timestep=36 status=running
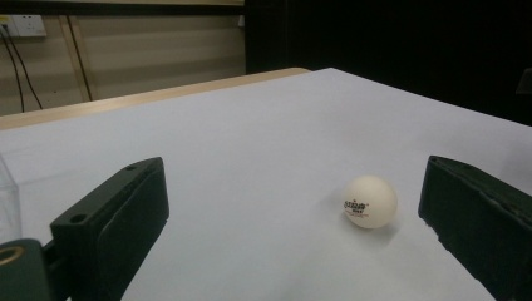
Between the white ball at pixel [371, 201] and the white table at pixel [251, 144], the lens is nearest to the white ball.
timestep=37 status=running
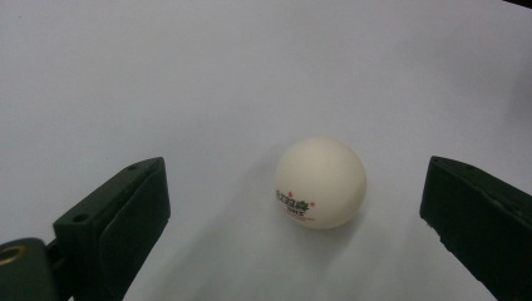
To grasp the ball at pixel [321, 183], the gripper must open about four centimetres.
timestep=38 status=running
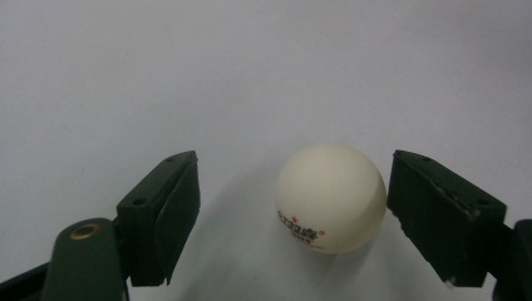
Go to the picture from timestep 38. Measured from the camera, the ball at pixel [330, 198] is eight centimetres away.
